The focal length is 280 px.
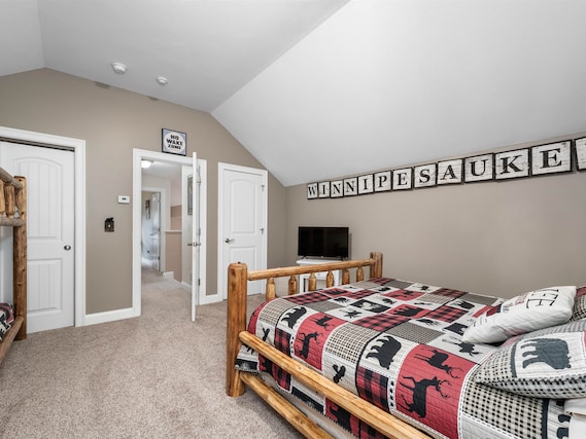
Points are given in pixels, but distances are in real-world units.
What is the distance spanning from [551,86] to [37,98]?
456cm

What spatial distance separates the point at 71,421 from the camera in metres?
1.63

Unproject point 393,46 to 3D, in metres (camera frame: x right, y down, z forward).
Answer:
(0.79, -1.35, 2.17)

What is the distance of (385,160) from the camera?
129 inches

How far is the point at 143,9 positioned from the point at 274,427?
3.00 m

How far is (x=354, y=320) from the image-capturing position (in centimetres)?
143

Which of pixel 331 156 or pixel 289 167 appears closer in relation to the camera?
pixel 331 156

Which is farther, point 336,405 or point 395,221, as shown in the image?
point 395,221

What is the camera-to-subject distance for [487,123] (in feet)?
7.84

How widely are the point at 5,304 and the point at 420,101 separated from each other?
13.5ft

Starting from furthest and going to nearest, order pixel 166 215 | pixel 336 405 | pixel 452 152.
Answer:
1. pixel 166 215
2. pixel 452 152
3. pixel 336 405

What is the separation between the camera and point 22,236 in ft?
8.84

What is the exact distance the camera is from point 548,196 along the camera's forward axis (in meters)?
2.22

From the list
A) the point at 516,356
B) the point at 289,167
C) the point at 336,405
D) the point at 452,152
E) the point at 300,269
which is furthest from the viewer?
the point at 289,167

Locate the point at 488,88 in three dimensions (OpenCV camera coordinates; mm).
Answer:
(1537, -1025, 2154)

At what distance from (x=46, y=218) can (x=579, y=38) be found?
467cm

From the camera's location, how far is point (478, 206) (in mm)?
2619

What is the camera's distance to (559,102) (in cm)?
201

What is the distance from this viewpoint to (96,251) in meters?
3.21

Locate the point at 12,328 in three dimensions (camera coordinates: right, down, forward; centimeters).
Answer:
(-230, 90, 236)

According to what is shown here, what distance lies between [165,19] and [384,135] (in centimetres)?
224

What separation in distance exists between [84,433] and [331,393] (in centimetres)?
139

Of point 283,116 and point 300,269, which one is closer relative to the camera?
point 300,269
